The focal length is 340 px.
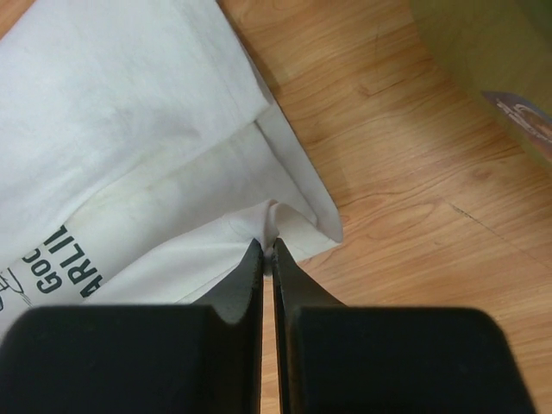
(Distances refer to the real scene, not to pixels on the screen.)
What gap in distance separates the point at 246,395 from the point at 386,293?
18.0cm

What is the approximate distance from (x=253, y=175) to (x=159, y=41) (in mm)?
100

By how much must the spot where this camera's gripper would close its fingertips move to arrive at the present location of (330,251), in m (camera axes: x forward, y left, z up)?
(0.076, -0.041, -0.011)

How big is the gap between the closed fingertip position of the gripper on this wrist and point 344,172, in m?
0.085

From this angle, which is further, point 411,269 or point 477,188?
point 411,269

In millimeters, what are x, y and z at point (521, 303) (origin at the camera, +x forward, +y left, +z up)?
(210, -158, -62)

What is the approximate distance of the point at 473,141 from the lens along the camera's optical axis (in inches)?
7.39

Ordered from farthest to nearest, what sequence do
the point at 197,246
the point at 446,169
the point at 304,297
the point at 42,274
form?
the point at 42,274 > the point at 446,169 > the point at 197,246 > the point at 304,297

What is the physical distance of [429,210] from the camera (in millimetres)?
204

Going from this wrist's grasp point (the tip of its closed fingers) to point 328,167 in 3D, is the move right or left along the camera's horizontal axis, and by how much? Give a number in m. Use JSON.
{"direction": "right", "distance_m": 0.036}

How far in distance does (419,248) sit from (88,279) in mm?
256

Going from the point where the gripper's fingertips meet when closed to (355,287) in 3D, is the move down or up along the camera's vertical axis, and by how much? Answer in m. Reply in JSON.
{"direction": "down", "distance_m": 0.036}

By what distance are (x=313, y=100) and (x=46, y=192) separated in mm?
213

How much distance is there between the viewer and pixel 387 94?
7.47 inches

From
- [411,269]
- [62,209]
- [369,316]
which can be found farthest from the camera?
[62,209]

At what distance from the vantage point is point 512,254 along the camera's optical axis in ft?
0.662

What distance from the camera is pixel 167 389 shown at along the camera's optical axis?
2.9cm

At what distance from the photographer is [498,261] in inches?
8.07

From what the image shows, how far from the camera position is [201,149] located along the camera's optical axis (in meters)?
0.220

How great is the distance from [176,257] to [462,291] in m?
0.181

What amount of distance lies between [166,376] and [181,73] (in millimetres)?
209

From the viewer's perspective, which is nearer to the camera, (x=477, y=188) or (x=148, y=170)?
(x=477, y=188)

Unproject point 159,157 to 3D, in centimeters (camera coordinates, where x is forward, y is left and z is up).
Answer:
(22.8, 7.7, 3.3)

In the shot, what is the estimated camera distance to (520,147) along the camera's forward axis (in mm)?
184

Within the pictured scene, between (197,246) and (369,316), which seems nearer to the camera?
(369,316)

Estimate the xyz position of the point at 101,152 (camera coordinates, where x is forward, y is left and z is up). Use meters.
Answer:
(0.234, 0.121, 0.038)

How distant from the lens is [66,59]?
0.220m
